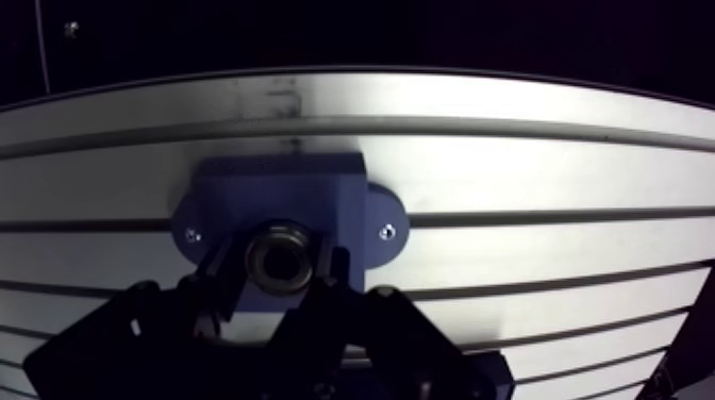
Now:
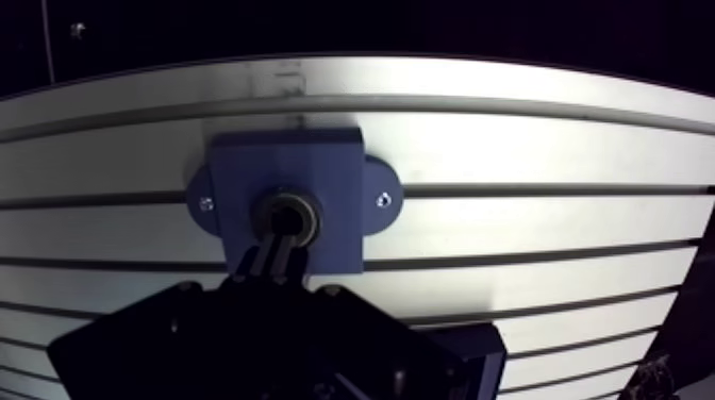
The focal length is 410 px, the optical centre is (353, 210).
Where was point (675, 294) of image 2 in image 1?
[685, 314]
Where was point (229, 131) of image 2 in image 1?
[217, 155]
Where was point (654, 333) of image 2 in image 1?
[662, 353]
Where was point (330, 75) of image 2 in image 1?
[328, 93]
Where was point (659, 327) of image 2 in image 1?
[667, 347]
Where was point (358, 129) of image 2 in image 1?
[359, 154]
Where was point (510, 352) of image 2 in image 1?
[517, 379]
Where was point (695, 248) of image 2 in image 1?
[708, 269]
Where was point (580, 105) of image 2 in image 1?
[601, 126]
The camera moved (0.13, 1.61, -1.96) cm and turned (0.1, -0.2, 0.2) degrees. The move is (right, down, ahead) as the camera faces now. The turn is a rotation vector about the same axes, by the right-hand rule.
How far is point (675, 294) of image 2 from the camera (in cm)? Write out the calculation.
Same point in image 1: (685, 314)
Lens distortion: too large to triangulate
Depth ~ 28.6 cm
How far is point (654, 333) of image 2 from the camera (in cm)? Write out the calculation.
Same point in image 1: (662, 353)
Lens distortion: too large to triangulate
Depth ~ 31.1 cm
